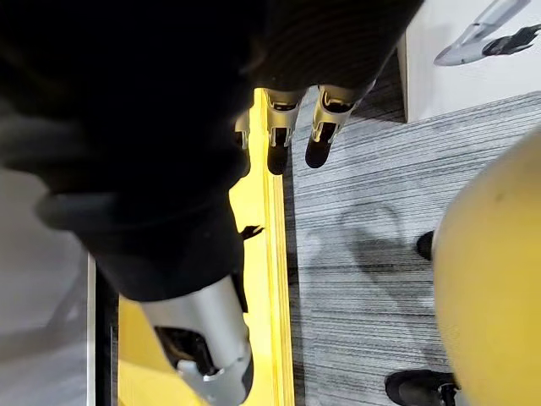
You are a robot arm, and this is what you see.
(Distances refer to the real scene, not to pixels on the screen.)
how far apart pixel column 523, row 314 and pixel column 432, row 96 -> around 43.0 centimeters
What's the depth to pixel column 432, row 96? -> around 41.5 centimeters
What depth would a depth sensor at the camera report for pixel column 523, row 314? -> around 9.7 centimeters
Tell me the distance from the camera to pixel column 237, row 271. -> around 7.9 centimeters
